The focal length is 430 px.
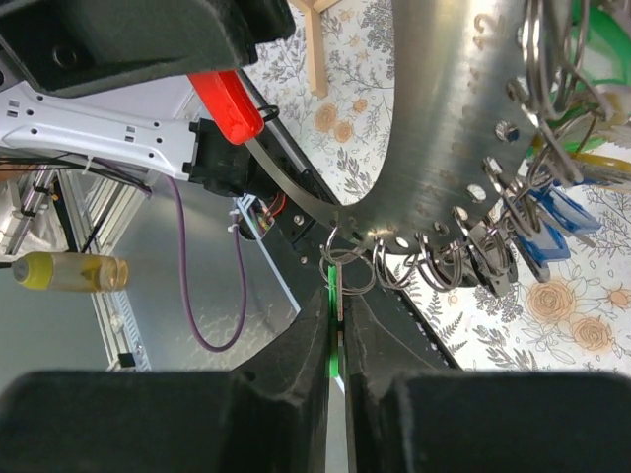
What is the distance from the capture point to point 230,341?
0.638m

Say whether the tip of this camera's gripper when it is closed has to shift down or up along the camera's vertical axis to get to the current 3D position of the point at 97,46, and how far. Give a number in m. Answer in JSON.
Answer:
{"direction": "up", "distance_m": 0.072}

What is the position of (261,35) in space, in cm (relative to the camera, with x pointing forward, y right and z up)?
(9.2, -1.1, 4.3)

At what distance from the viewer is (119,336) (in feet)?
2.789

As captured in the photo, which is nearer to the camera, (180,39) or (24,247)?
(180,39)

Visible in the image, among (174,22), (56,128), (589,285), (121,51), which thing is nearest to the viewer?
(174,22)

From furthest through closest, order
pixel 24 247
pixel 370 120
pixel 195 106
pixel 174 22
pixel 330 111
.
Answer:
pixel 24 247 > pixel 195 106 > pixel 330 111 > pixel 370 120 > pixel 174 22

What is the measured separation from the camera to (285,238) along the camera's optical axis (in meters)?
0.587

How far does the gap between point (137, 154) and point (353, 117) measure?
10.24 inches

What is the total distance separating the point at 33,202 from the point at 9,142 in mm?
944

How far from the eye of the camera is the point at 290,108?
24.57 inches

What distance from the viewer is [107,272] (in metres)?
0.840

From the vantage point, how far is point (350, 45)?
0.567 meters

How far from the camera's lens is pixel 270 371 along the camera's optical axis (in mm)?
77

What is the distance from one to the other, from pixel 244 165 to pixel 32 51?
39.3cm

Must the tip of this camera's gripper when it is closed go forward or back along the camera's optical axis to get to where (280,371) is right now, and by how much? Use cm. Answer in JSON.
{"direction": "back", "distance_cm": 7.2}

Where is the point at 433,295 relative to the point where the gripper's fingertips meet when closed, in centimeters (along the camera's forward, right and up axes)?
(29.5, 11.7, -4.2)

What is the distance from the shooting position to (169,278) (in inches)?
30.19

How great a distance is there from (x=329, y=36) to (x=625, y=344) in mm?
506

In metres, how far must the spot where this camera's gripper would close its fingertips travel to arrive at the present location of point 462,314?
0.313

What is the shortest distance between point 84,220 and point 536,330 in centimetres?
100.0

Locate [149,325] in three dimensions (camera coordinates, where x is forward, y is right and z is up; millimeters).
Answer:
(790, -301, -162)

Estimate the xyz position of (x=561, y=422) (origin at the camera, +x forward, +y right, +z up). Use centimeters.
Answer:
(3.0, 1.8, -1.4)

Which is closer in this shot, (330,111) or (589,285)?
(589,285)

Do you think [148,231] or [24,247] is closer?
[148,231]

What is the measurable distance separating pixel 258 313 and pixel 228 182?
7.87 inches

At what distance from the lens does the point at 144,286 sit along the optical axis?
819 millimetres
